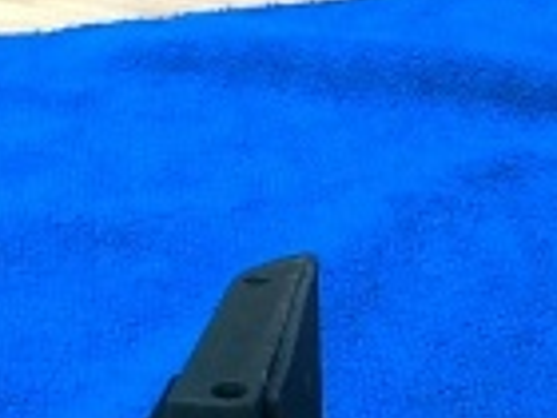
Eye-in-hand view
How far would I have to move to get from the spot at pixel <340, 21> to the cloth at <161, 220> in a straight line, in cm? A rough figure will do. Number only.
10

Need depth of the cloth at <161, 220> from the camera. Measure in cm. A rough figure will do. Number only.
22

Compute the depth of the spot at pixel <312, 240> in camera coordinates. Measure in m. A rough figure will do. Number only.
0.21

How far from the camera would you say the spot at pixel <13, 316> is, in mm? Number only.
200

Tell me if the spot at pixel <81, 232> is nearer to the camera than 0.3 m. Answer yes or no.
Yes.

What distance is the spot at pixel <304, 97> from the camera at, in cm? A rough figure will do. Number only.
25

